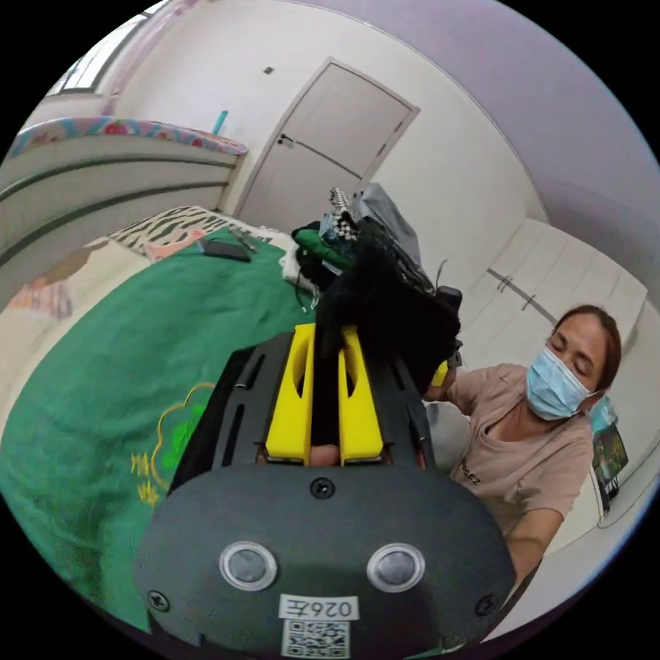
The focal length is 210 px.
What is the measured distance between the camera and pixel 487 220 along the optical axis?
6.238 ft

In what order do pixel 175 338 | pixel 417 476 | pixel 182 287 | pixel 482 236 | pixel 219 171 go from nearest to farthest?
pixel 417 476
pixel 175 338
pixel 182 287
pixel 219 171
pixel 482 236

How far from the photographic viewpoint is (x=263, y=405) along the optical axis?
74mm

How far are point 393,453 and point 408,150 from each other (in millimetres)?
2399

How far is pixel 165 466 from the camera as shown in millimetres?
161

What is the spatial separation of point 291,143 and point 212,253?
5.698 feet

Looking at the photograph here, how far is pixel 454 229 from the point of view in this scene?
1.97 metres

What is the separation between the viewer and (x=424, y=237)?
199.4 centimetres

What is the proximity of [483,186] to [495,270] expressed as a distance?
3.698ft

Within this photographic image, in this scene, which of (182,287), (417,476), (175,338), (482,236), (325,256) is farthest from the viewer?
(482,236)

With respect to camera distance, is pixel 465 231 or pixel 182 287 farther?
pixel 465 231

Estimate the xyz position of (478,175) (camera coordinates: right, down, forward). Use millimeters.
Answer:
(1697, -1748, 1595)

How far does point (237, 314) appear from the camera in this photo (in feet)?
1.32

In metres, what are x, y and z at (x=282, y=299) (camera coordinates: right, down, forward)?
(-0.125, -0.079, 0.528)

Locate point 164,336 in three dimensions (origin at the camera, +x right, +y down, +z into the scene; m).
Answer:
(-0.263, 0.011, 0.267)

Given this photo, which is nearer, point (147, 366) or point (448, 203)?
point (147, 366)

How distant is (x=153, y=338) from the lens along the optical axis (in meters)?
0.25

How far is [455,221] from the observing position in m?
1.91

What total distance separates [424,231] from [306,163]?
4.539 feet

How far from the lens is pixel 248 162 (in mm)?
1443

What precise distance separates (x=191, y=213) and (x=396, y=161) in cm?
191.6

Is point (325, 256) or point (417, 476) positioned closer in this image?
point (417, 476)

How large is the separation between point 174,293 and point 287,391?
388mm
